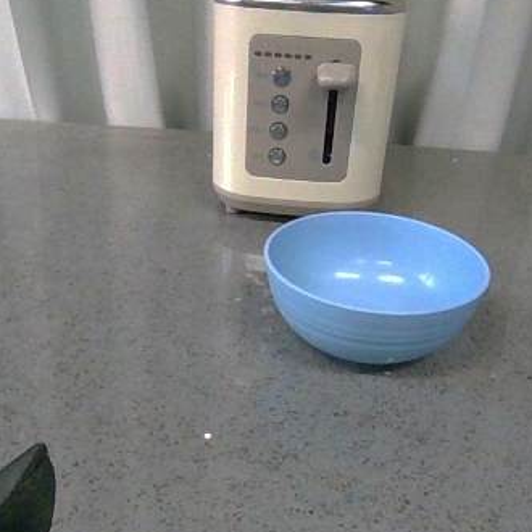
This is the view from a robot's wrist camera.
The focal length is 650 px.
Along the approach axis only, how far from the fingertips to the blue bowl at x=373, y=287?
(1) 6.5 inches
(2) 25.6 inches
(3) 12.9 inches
3
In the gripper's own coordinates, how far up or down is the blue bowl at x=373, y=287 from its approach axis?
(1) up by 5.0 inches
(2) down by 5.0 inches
2
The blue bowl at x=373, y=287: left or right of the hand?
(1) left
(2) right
2
